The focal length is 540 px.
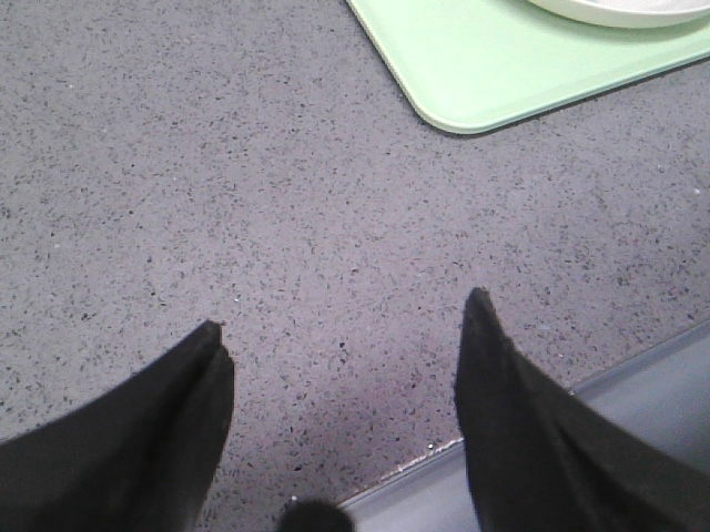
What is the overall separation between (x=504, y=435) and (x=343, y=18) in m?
0.354

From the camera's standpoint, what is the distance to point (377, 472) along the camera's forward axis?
0.791 feet

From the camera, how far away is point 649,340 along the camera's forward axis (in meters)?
0.276

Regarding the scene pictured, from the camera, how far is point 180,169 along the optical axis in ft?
1.046

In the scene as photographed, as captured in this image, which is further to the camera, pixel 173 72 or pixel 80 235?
pixel 173 72

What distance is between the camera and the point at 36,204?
0.303 metres

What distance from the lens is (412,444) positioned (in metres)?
0.247

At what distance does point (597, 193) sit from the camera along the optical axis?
32.1cm

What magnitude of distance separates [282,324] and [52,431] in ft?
0.662

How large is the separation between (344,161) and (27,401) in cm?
20.2

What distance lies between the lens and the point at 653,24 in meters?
0.372

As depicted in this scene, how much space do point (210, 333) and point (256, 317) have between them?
0.173 m

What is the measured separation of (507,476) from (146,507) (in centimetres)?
5.7

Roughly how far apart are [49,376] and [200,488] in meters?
0.195

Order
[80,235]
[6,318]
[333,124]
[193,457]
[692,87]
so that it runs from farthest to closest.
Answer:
1. [692,87]
2. [333,124]
3. [80,235]
4. [6,318]
5. [193,457]

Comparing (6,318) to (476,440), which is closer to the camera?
(476,440)

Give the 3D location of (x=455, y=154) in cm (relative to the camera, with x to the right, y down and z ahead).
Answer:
(6.1, -5.3, 33.1)

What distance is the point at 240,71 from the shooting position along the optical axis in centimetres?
35.9

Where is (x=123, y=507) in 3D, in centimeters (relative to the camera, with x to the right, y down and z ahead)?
(-3.1, 3.5, 7.3)

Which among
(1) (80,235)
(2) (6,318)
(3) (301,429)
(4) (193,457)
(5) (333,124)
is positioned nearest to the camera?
(4) (193,457)

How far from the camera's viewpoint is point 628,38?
38.7 cm

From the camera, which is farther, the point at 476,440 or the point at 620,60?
the point at 620,60

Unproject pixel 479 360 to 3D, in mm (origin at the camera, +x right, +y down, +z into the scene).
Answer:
(25, 24, 108)
